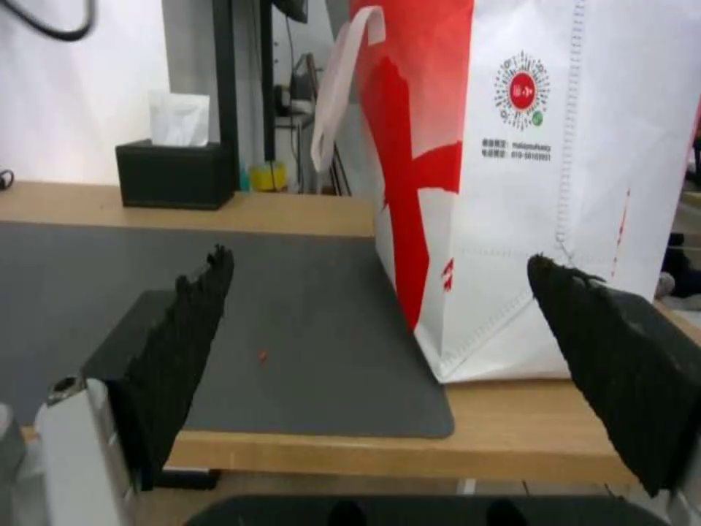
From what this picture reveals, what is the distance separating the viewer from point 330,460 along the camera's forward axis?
28.6 cm

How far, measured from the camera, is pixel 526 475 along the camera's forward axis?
291 mm

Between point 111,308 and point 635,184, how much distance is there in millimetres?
544

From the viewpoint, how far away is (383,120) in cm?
33.9

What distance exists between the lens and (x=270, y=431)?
286 millimetres

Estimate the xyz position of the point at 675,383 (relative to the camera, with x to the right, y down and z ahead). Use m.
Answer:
(0.068, 0.019, 0.074)

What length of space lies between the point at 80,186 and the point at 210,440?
83.5 centimetres

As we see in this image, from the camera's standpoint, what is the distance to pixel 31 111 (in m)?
0.849

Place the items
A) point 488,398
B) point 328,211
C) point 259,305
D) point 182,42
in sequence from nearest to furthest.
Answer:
point 488,398, point 259,305, point 328,211, point 182,42

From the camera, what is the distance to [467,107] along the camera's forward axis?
0.278 m

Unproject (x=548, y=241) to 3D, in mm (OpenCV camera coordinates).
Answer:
(165, -13, 299)

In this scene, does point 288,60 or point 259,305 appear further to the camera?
point 288,60

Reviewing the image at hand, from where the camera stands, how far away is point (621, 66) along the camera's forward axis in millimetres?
278

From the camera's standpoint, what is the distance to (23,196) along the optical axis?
0.764 m

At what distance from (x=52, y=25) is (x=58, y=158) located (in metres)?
0.228

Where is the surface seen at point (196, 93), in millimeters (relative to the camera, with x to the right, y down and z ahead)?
(-421, -341, 953)

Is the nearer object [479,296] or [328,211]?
[479,296]

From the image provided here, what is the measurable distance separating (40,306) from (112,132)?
56.6 cm

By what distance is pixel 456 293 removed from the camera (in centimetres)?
30.6

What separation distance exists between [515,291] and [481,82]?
134 millimetres

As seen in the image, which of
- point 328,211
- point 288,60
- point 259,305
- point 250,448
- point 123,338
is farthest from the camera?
point 288,60

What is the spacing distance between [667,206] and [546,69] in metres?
0.146

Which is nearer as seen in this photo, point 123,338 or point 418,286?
point 123,338
